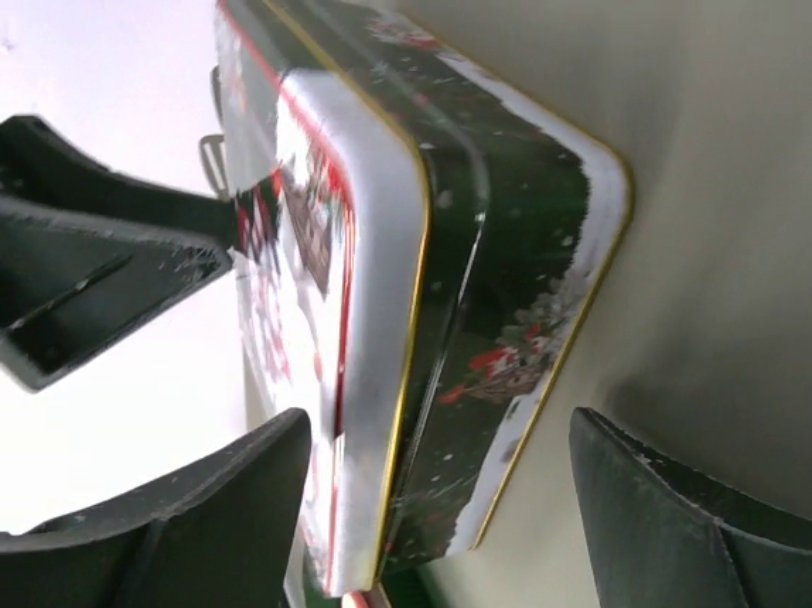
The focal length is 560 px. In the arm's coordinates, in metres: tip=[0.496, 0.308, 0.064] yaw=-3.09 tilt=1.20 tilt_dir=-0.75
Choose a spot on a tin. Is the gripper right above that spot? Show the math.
Tin: at (432, 222)
Going straight down, the gripper lands at: (438, 418)
Offset right in the image: about 0.030 m
Offset up in the image: about 0.049 m
Image right, in the arm's axes = (cos(yaw), sin(yaw)) = (cos(-3.09), sin(-3.09)) = (-0.999, -0.052)
Image up, in the arm's axes = (-sin(yaw), cos(yaw)) = (0.052, -0.999)
Move = offset right * image right + offset up * image up = 0.030 * (-0.999, -0.052) + 0.049 * (0.052, -0.999) = (-0.027, -0.051) m
Target = tip + move = (0.496, 0.308) + (-0.027, -0.051) = (0.469, 0.257) m
Distance to move = sqrt((-0.027)^2 + (-0.051)^2) = 0.058 m
Lined up (within 0.02 m)? 0.058 >= 0.02, so no
